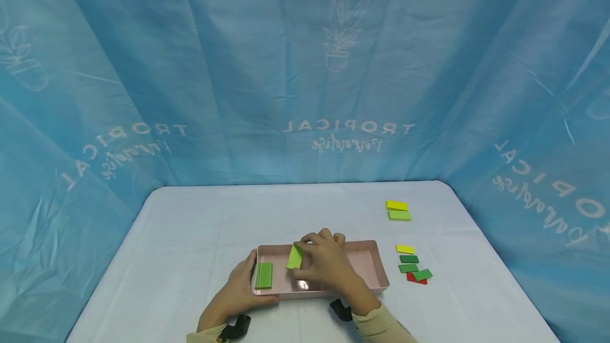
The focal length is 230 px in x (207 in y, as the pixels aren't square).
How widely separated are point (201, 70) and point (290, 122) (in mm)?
245

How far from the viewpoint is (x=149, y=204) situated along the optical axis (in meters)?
0.687

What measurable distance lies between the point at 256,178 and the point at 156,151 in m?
0.296

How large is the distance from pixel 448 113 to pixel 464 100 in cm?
4.8

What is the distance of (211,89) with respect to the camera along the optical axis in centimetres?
52.8

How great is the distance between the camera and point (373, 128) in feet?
2.118

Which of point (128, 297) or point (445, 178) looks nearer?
point (128, 297)

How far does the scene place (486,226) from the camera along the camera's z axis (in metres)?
0.653

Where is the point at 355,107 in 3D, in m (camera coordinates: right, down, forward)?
(0.142, -0.191, 0.618)

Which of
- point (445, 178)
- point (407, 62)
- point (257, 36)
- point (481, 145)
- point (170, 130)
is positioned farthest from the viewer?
point (445, 178)

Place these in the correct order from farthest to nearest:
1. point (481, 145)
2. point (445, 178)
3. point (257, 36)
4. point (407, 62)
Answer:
point (445, 178), point (481, 145), point (407, 62), point (257, 36)

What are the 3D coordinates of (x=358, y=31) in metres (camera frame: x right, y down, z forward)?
(0.118, -0.333, 0.486)

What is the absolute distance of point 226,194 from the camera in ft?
2.399

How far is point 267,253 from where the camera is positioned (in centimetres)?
57.9

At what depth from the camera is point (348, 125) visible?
0.654 meters

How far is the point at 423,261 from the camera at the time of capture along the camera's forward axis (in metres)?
0.576

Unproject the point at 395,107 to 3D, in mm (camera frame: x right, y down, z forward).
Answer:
(242, -184, 592)

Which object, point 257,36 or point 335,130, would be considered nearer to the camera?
point 257,36

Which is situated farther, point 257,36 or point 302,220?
point 302,220

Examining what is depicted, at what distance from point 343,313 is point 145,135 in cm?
67.1

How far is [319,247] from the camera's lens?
457 mm

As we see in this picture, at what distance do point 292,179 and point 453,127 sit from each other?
50.9cm

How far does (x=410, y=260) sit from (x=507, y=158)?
37.1cm
